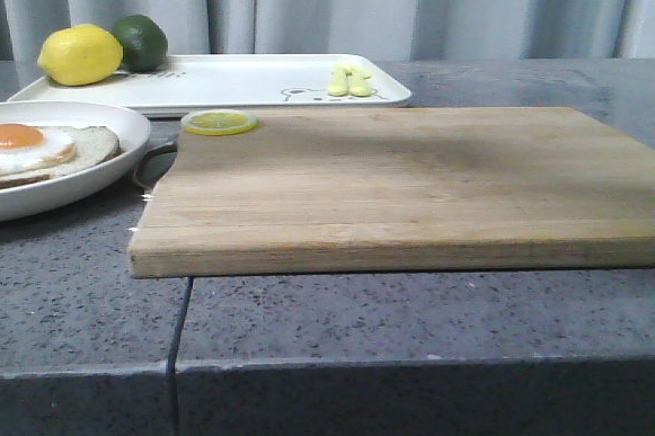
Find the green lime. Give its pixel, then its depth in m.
(145, 46), 0.652 m
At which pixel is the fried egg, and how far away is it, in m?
(0, 149), 0.339 m
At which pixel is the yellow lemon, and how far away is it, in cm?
(87, 53), 59.0 cm
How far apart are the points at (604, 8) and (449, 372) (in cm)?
76.4
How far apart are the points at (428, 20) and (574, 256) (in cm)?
63.7
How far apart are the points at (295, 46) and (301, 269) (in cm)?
61.9
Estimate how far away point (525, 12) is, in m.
0.789
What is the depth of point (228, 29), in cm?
77.7
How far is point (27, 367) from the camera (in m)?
0.202
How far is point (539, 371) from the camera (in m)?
0.212
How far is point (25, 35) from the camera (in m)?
0.783
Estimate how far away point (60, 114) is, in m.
0.442
